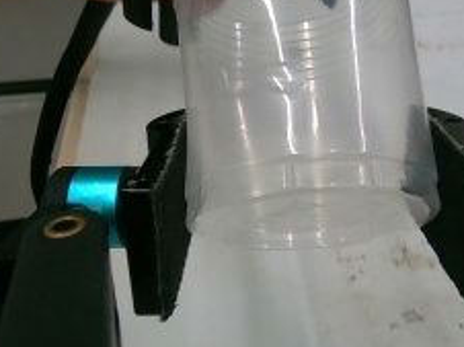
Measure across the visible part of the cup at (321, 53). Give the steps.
Real size ≈ 4.8 cm
Edge pixels: (185, 67), (412, 44)
Apparent size = √((412 - 185)² + (67 - 44)²) = 228 px
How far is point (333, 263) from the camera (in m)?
0.22
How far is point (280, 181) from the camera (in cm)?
7.9
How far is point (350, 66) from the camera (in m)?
0.08
